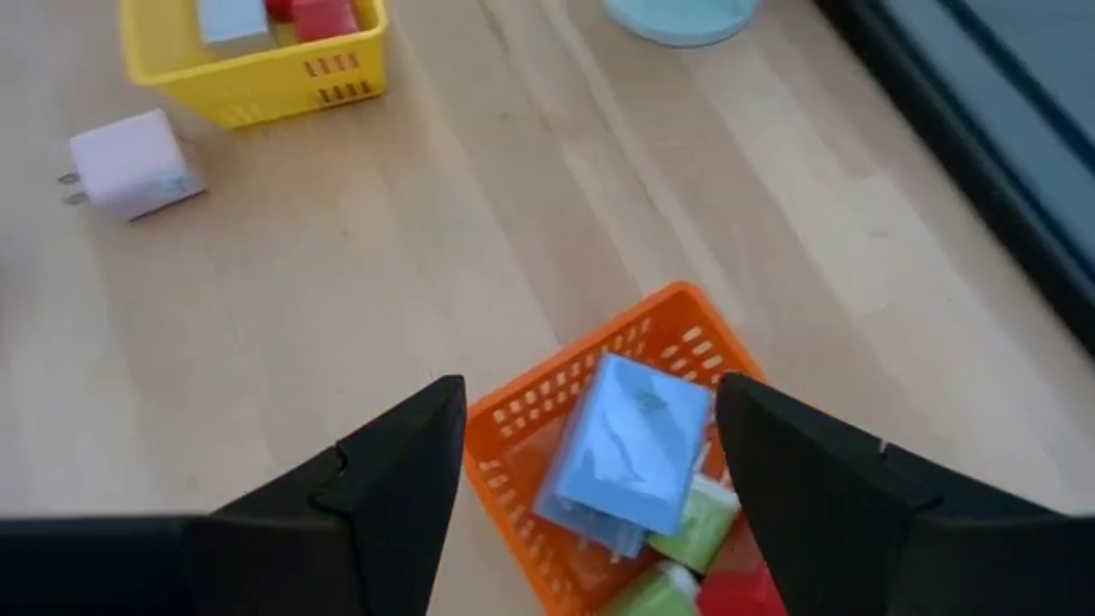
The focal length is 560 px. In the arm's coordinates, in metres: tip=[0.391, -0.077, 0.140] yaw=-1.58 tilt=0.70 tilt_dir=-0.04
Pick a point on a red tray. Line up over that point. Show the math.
Red tray: at (532, 420)
Where the gripper would land: (568, 444)
Error right in the image ~ -0.013 m
Error up in the image ~ 0.014 m
Image right, in the arm's axes = (cos(yaw), sin(yaw)) = (cos(-1.58), sin(-1.58)) = (-0.009, -1.000)
Image up, in the arm's axes = (-sin(yaw), cos(yaw)) = (1.000, -0.009)
Move = error right * image right + error up * image up = -0.013 * (-0.009, -1.000) + 0.014 * (1.000, -0.009) = (0.014, 0.013) m
Target = tip + move = (0.391, -0.077) + (0.014, 0.013) = (0.405, -0.064) m
Length of the move = sqrt(0.014**2 + 0.013**2) = 0.019 m
Lined up to begin with (within 0.02 m)? 0.019 < 0.02, so yes
